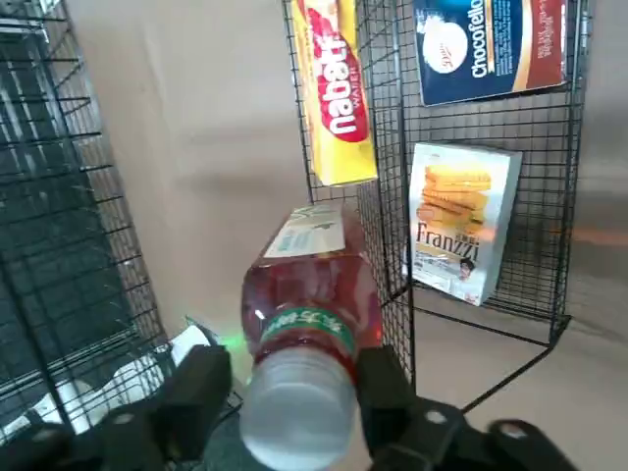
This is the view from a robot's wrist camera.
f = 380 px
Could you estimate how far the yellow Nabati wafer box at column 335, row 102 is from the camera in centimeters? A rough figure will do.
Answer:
The depth is 23 centimetres.
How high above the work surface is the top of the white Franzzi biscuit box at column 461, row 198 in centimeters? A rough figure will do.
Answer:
It reaches 5 centimetres.
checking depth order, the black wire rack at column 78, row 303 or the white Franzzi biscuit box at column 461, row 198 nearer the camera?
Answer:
The white Franzzi biscuit box is closer to the camera.
